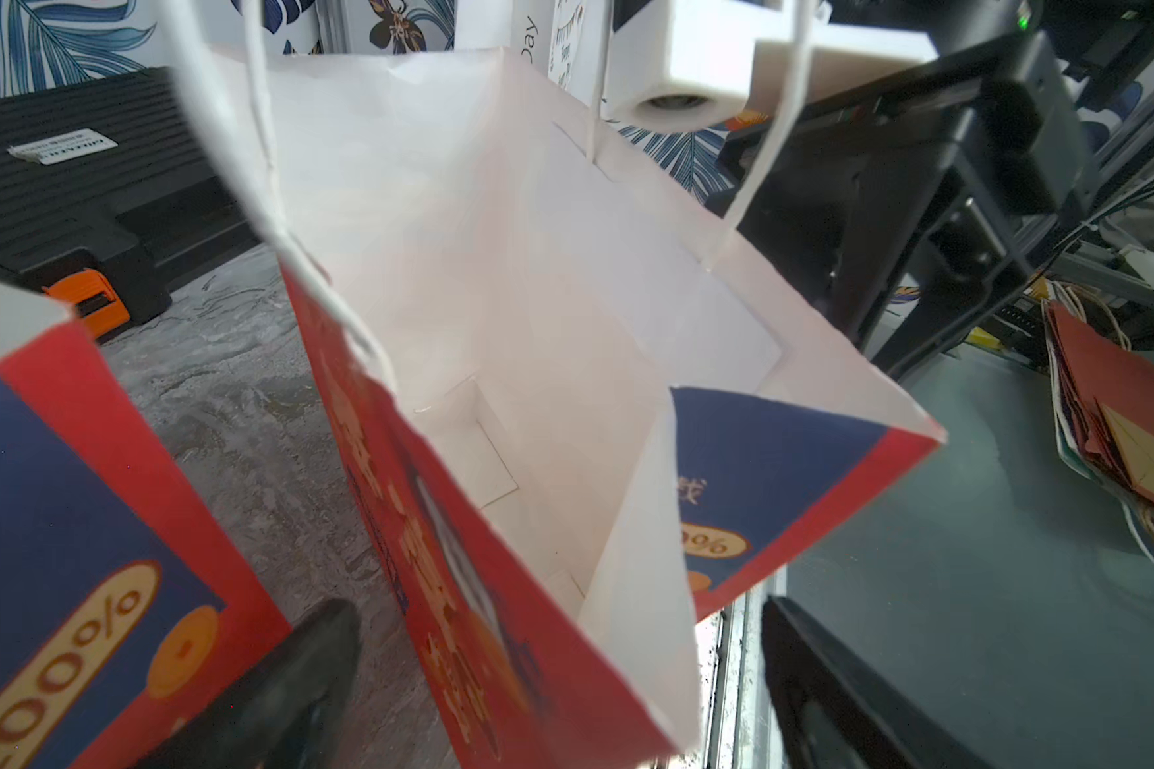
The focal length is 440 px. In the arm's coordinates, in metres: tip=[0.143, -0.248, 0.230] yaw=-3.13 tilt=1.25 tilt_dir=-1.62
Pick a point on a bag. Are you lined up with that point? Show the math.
Bag: pixel (107, 613)
Where the gripper would land if lowered straight down: (488, 756)
Offset right in the picture ≈ -0.100 m
Offset up in the picture ≈ 0.002 m
Picture right, in the arm's axes = (cos(yaw), sin(yaw)) = (cos(-3.13), sin(-3.13)) = (-1.000, -0.012)
Picture up, in the arm's axes = (-sin(yaw), cos(yaw)) = (0.012, -1.000)
Move = offset right × picture right + offset up × picture up = -0.100 × (-1.000, -0.012) + 0.002 × (0.012, -1.000) = (0.100, -0.001) m
Target = tip + move = (0.143, -0.248) + (0.100, -0.001) = (0.243, -0.249) m
Distance to move = √(0.100² + (-0.001)²) = 0.100 m
Lined up (within 0.02 m)? 0.100 ≥ 0.02, so no
